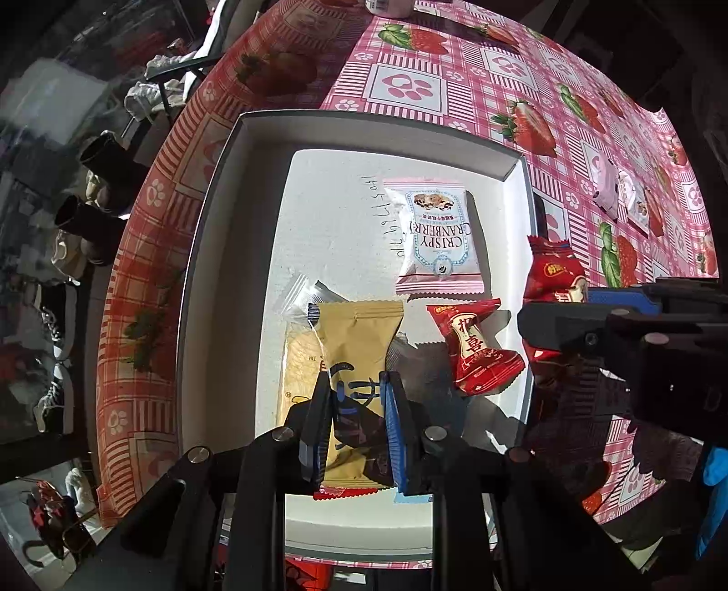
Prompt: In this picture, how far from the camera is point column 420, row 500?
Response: Roughly 15.8 centimetres from the viewpoint.

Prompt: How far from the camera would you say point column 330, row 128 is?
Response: I'd say 16.3 centimetres.

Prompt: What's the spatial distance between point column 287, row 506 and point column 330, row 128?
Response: I get 26.5 centimetres.

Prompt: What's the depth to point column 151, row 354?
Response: It's about 14.6 centimetres away.

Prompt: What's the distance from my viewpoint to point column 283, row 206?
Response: Close to 17.6 centimetres.

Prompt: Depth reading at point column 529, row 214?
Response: 15.3 centimetres.

